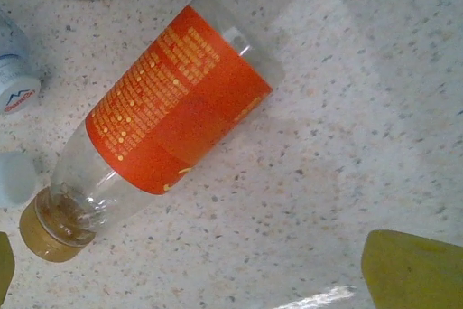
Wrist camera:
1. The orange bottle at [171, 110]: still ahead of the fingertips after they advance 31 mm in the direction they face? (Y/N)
Y
